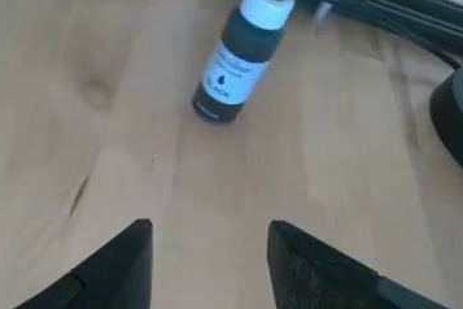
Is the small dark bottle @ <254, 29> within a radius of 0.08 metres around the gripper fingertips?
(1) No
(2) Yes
1
